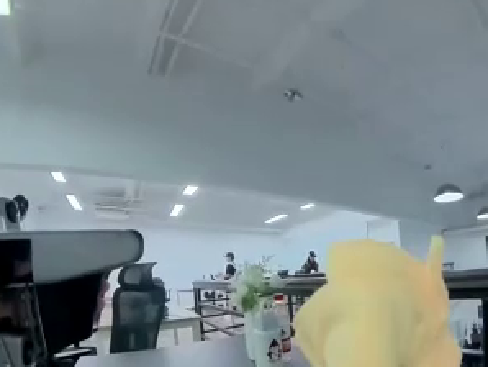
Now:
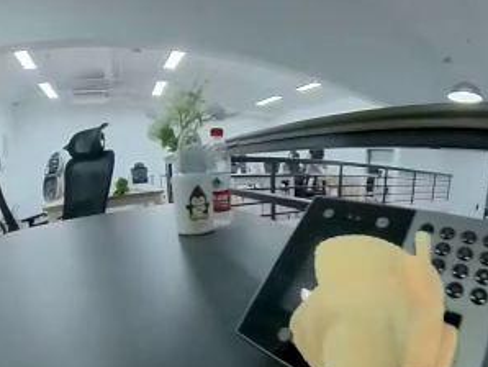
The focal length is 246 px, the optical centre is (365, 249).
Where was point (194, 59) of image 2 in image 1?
[208, 187]
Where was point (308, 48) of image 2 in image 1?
[309, 177]
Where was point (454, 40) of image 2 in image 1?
[429, 148]
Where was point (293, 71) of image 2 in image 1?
[295, 197]
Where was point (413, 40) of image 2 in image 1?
[395, 155]
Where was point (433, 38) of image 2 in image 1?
[411, 150]
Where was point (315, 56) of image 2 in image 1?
[315, 183]
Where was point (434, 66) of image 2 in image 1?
[417, 172]
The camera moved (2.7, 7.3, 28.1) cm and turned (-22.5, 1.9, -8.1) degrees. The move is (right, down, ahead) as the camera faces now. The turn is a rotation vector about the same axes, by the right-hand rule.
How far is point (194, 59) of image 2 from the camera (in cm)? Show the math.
Match in image 1: (208, 187)
Lens distortion: too large to triangulate
Depth ~ 362.7 cm
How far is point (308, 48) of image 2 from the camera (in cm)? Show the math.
Match in image 1: (309, 177)
Lens distortion: too large to triangulate
Depth ~ 263.2 cm
